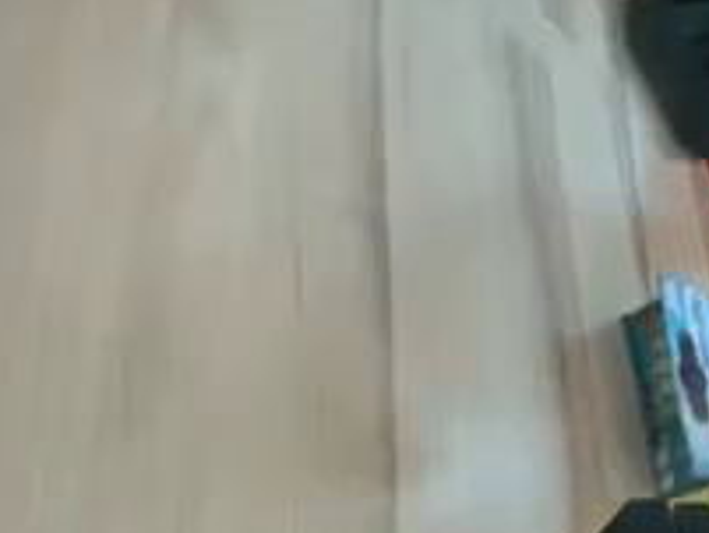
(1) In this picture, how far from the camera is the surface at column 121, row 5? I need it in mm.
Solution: 270 mm
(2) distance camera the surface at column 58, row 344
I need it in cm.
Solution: 21.6 cm
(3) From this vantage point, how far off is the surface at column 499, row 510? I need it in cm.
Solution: 29.2 cm
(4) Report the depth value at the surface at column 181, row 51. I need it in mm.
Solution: 278 mm
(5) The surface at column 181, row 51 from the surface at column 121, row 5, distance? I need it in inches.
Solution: 0.6 in
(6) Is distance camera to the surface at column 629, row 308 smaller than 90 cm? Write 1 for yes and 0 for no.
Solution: 1
